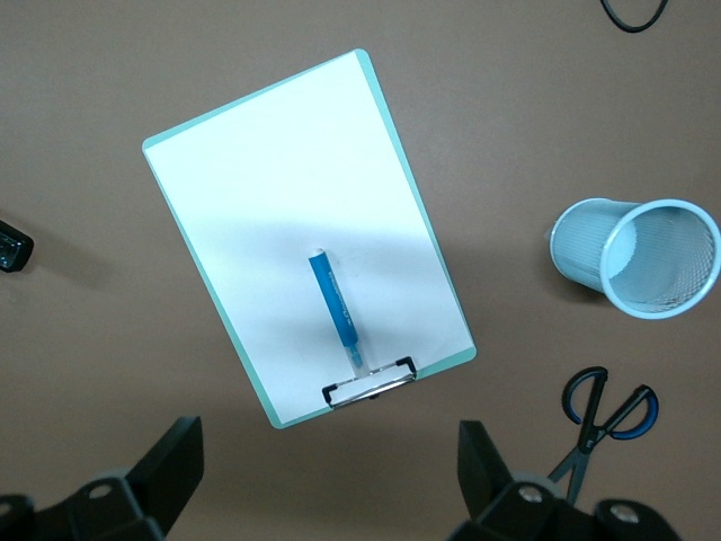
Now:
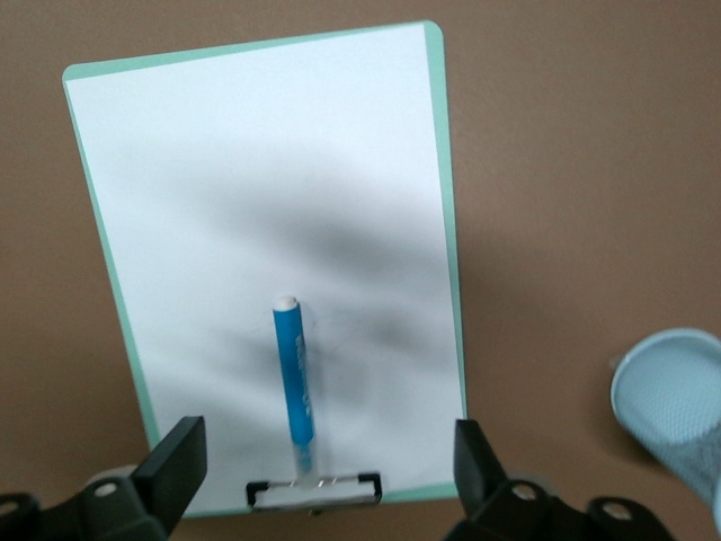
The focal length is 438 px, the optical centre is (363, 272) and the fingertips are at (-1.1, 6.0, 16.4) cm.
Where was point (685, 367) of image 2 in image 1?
[595, 223]
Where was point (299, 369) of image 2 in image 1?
[336, 293]
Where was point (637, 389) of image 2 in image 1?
[568, 249]
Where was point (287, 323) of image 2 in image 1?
[319, 264]
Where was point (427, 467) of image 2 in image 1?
[443, 343]
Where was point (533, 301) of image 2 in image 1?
[478, 209]
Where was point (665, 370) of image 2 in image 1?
[582, 229]
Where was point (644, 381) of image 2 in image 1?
[571, 241]
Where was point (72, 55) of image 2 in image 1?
[145, 132]
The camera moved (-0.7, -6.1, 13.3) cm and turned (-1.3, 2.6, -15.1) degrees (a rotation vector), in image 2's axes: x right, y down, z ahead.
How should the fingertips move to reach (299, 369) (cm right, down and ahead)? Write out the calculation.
In image 1: (336, 293)
Lens distortion: small
Without the rotation = (336, 293) rotated by (1.3, -2.6, 15.1) degrees = (313, 273)
Disparity in y = 273 - 369 = -96 px
Pixels from centre = 273 - 272 = 1 px
Depth = (focal length × move down - pixels from centre × move ahead) / disparity = (438 × (-6.1) - 1 × 13.3) / (-96) = (-2671.8 - 13.3) / (-96) = -2685.1 / (-96) = 28.0 cm
Right of the camera = (x - centre x) × depth / focal length = (299 - 363) × 28.0 / 438 = -4.1 cm
Down from the camera = (y - centre y) × depth / focal length = (369 - 272) × 28.0 / 438 = 6.2 cm
From the fingertips = (right, down, depth) - fingertips = (-4.1, 6.2, 28.0) - (-1.1, 6.0, 16.4) = (-3.0, 0.2, 11.6) cm
Between the fingers? no
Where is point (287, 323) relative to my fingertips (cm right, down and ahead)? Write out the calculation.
In image 1: (319, 264)
Lens distortion: small
Without the rotation = (319, 264) rotated by (1.3, -2.6, 15.1) degrees = (304, 240)
Disparity in y = 240 - 323 = -83 px
Pixels from centre = 240 - 272 = -32 px
Depth = (focal length × move down - pixels from centre × move ahead) / disparity = (438 × (-6.1) - (-32) × 13.3) / (-83) = (-2671.8 - (-425.6)) / (-83) = -2246.2 / (-83) = 27.1 cm
Right of the camera = (x - centre x) × depth / focal length = (287 - 363) × 27.1 / 438 = -4.7 cm
Down from the camera = (y - centre y) × depth / focal length = (323 - 272) × 27.1 / 438 = 3.2 cm
From the fingertips = (right, down, depth) - fingertips = (-4.7, 3.2, 27.1) - (-1.1, 6.0, 16.4) = (-3.6, -2.8, 10.7) cm
Between the fingers? no
